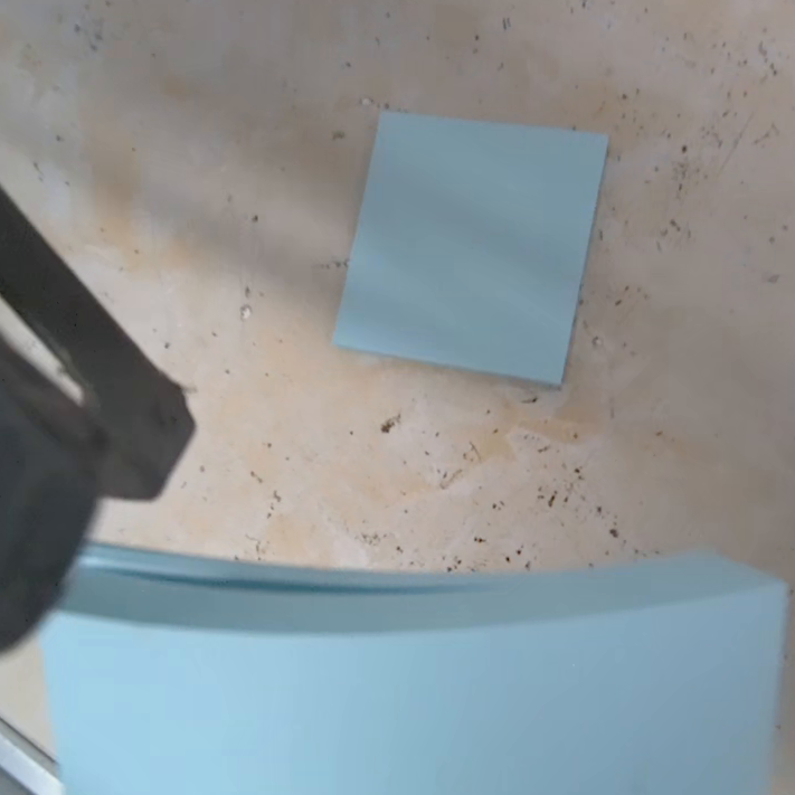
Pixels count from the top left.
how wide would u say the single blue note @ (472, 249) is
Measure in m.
About 0.076 metres across.

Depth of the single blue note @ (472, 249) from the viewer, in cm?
Close to 24.2 centimetres.

